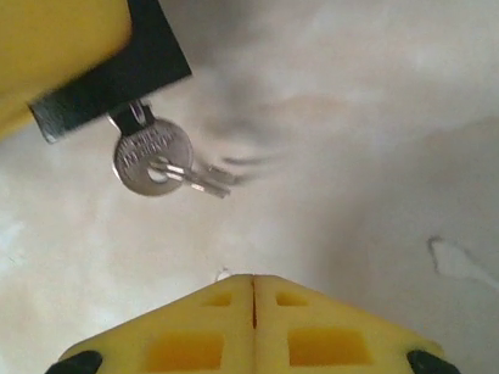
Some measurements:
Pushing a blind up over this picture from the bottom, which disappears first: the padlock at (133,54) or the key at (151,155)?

the key

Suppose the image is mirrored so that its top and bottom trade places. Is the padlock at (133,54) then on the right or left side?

left

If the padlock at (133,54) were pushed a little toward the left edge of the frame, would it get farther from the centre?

yes

